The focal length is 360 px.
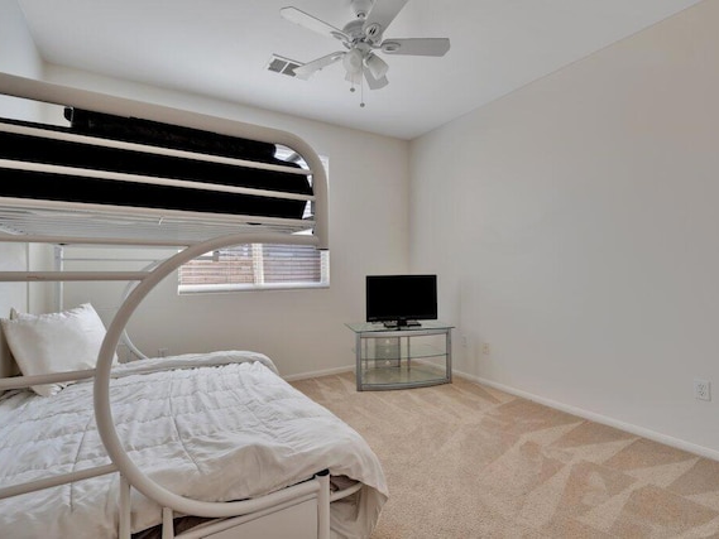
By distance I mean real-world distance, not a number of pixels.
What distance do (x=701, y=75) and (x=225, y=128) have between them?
2.71 meters

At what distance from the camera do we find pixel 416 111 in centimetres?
355

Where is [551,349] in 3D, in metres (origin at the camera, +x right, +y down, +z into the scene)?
(1.51, 0.63, 2.90)

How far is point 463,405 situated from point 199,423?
7.04 ft

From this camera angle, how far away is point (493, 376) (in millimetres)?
3368

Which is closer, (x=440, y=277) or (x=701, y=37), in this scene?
(x=701, y=37)

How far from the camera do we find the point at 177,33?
227cm

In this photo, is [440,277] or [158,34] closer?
[158,34]

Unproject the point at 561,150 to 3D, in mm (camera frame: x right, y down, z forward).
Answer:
(1558, -917, 2850)

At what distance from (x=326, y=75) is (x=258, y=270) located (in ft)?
5.98

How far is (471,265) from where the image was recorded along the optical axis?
359cm

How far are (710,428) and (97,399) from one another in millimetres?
2954

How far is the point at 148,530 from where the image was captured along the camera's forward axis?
39.1 inches

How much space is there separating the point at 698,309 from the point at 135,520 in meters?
2.86

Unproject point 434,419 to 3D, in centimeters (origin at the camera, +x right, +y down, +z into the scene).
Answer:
(53, 108, 264)

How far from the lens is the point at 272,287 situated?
350cm

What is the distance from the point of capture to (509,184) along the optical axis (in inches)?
127

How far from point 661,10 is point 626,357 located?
2144 mm

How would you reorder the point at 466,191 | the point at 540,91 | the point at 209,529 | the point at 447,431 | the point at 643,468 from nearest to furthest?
the point at 209,529, the point at 643,468, the point at 447,431, the point at 540,91, the point at 466,191

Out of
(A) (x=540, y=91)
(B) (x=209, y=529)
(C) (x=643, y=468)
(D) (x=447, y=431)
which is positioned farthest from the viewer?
(A) (x=540, y=91)

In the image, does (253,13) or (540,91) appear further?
(540,91)

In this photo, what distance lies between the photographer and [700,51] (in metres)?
2.15

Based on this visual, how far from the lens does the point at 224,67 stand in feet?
8.79
